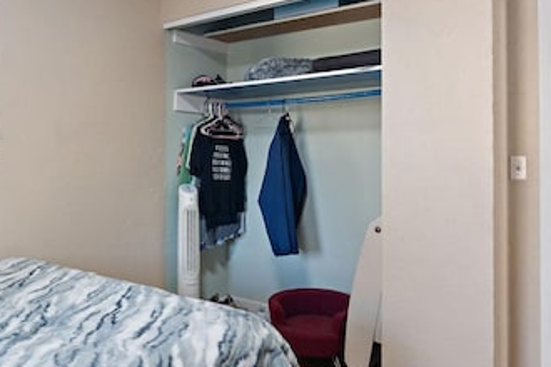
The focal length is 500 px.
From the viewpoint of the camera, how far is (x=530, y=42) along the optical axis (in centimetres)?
237

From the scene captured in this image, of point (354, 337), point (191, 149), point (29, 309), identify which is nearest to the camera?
point (29, 309)

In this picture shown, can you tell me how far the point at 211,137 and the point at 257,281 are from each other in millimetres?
1081

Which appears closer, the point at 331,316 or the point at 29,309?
the point at 29,309

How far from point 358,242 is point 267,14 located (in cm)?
148

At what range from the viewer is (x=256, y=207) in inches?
139

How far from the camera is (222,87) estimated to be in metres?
3.05

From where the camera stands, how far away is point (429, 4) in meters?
2.23

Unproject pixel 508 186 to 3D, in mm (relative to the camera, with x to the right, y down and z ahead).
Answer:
(1062, 13, 2408)

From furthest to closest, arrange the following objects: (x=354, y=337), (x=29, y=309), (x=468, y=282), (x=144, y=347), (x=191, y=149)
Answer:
(x=191, y=149) → (x=354, y=337) → (x=468, y=282) → (x=29, y=309) → (x=144, y=347)

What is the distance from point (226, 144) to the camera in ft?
10.9

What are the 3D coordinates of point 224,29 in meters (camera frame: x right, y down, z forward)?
(-0.34, -1.00, 3.19)

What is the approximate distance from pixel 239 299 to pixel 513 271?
1.86 metres

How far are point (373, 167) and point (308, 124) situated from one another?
516 millimetres

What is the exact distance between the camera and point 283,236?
3.09 meters

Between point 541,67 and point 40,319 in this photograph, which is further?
point 541,67

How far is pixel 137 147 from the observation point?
2.97 m

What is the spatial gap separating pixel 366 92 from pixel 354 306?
1185 millimetres

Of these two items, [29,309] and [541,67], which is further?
[541,67]

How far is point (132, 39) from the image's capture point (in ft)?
9.60

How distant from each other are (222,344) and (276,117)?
225 centimetres

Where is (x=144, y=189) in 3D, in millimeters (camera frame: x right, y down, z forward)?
(-825, 38, 3031)

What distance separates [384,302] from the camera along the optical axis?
239 cm
